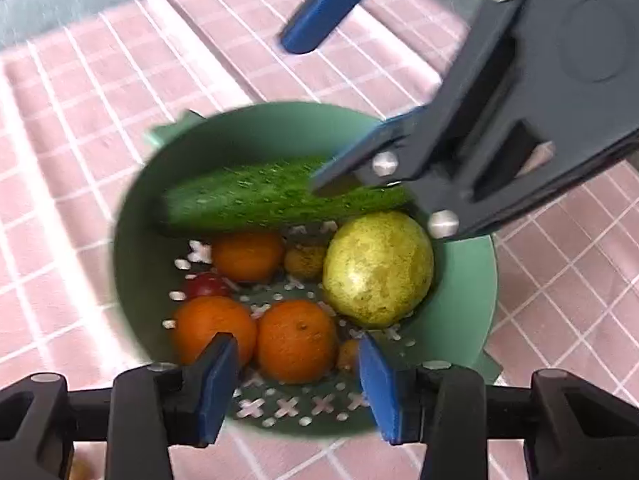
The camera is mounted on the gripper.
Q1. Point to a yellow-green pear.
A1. (377, 269)

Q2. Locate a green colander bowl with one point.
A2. (125, 240)

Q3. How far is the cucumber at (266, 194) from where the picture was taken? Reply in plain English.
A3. Somewhere near 27.2 cm.

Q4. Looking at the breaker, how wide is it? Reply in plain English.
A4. I don't see any breaker in this image.

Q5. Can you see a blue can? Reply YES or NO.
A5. NO

